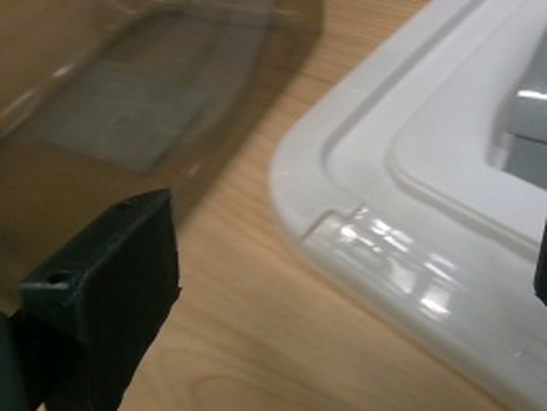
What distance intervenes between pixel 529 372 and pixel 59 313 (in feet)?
0.362

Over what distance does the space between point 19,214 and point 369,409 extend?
15.5 centimetres

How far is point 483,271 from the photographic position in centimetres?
13.2

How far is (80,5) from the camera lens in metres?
0.298

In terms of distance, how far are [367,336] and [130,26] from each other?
0.227m

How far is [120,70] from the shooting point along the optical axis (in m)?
0.242

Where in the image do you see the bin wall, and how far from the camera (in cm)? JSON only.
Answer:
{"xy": [78, 101], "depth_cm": 23.2}

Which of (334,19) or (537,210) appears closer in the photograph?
(537,210)

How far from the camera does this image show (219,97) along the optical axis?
21.2 centimetres

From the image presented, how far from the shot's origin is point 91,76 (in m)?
0.244

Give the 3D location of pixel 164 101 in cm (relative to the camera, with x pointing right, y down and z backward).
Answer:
(-5.1, -4.9, -21.9)

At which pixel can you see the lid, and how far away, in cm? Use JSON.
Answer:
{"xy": [455, 154], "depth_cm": 15.9}

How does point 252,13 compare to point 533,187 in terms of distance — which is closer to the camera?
point 533,187

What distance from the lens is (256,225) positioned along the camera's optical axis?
16.3cm

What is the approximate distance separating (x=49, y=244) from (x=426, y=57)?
6.70 inches

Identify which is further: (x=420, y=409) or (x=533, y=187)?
(x=533, y=187)

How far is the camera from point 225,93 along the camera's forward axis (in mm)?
213

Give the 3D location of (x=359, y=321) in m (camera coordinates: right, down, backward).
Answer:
(0.026, 0.034, -0.134)

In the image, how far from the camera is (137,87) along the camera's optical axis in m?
0.230
